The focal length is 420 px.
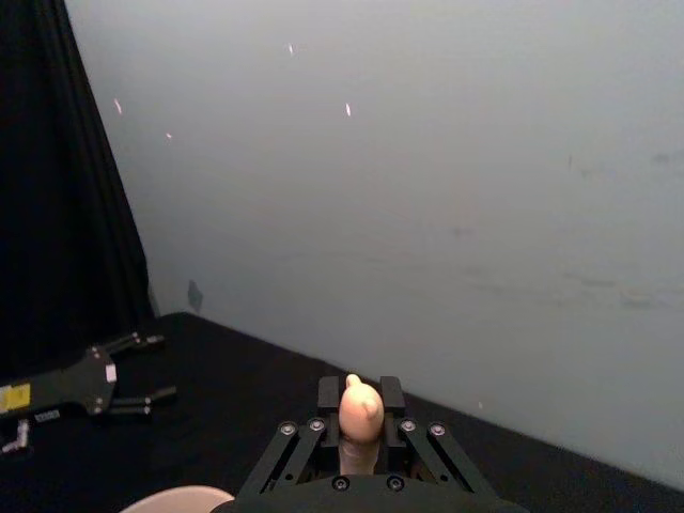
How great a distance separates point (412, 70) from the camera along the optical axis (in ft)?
1.378

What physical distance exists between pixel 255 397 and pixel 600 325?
0.421 meters

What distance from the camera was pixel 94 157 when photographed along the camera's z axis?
92.2 centimetres

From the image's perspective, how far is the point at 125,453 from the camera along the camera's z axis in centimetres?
49.4

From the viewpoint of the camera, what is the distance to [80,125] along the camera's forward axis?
0.905 meters

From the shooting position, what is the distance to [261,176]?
2.052ft

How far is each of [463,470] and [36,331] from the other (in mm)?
1049

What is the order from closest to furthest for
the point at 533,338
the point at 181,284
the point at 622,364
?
1. the point at 622,364
2. the point at 533,338
3. the point at 181,284

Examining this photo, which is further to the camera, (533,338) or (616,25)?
(533,338)

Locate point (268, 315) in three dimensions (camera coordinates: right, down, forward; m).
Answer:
(-0.121, 0.101, 0.722)

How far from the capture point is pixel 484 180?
40.3cm

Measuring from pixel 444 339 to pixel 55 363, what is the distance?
0.704 metres

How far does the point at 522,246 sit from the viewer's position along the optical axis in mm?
398

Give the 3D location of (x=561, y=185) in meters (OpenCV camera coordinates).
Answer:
(0.191, -0.061, 0.359)

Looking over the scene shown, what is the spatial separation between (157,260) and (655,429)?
92.3cm

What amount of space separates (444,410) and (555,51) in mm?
385

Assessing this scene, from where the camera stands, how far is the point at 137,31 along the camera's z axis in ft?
2.403

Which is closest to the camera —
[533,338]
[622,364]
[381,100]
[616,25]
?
[616,25]

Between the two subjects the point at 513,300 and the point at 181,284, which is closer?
the point at 513,300

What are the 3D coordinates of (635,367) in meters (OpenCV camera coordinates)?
(0.257, 0.096, 0.362)

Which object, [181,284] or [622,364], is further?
[181,284]

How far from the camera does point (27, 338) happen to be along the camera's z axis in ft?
2.915

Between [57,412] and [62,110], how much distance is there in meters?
0.761
